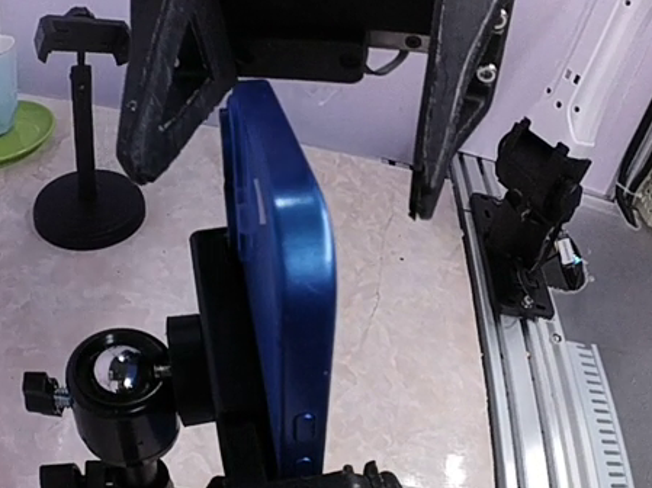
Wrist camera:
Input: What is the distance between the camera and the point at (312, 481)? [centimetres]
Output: approximately 7.9 cm
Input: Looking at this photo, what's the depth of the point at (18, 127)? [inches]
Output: approximately 21.2 in
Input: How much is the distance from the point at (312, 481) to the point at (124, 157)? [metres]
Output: approximately 0.088 m
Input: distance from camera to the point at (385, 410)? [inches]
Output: approximately 14.6 in
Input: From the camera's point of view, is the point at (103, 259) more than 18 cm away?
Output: yes
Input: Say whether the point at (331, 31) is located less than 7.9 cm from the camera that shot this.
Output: no
